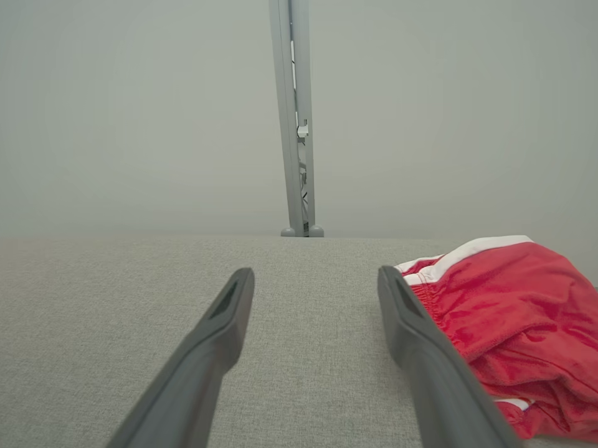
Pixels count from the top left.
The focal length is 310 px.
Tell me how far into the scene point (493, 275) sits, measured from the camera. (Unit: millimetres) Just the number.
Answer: 252
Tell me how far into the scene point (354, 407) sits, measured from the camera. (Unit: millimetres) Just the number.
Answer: 221
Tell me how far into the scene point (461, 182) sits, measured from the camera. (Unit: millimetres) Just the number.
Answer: 698
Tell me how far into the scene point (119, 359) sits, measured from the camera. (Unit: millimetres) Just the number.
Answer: 273
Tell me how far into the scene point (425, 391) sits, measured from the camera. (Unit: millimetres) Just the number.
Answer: 66
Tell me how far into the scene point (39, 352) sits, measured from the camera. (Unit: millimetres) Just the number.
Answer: 289
